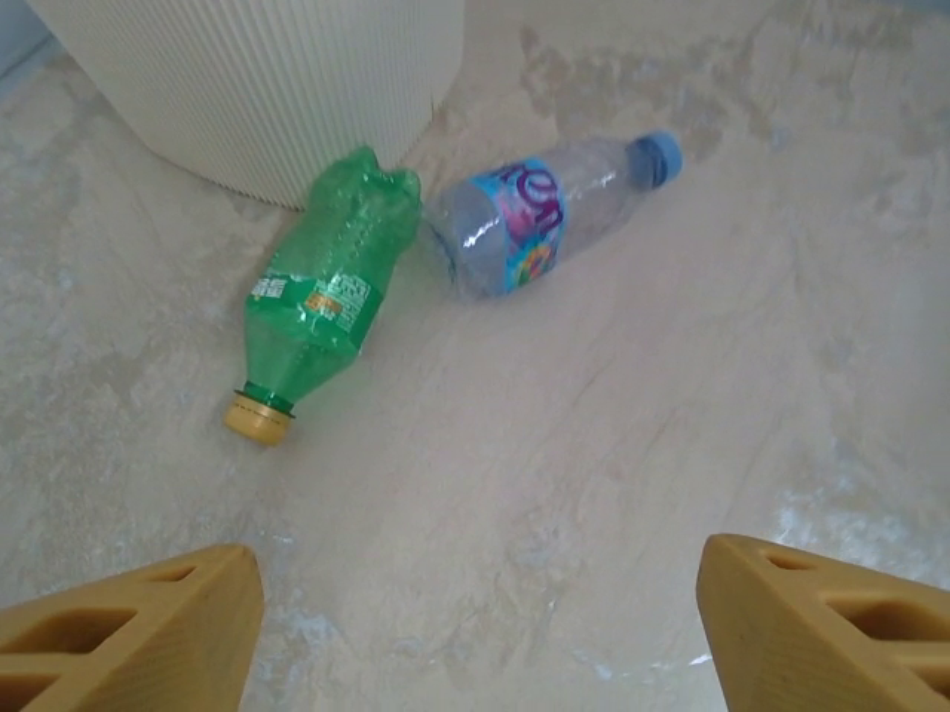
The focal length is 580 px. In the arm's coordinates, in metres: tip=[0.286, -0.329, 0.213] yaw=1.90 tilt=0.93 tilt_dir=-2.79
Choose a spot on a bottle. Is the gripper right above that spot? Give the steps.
Bottle: at (312, 307)
Spot straight below the gripper: (482, 616)
Error right in the image ≈ -0.080 m
Error up in the image ≈ 0.131 m
Image right, in the arm's axes = (cos(yaw), sin(yaw)) = (cos(1.90), sin(1.90)) = (-0.323, 0.946)
Image up, in the arm's axes = (-sin(yaw), cos(yaw)) = (-0.946, -0.323)
Move = error right × image right + error up × image up = -0.080 × (-0.323, 0.946) + 0.131 × (-0.946, -0.323) = (-0.098, -0.118) m
Target = tip + move = (0.286, -0.329) + (-0.098, -0.118) = (0.188, -0.447) m
Length of the move = √((-0.098)² + (-0.118)²) = 0.153 m
Lined up (within 0.02 m)? 0.153 ≥ 0.02, so no
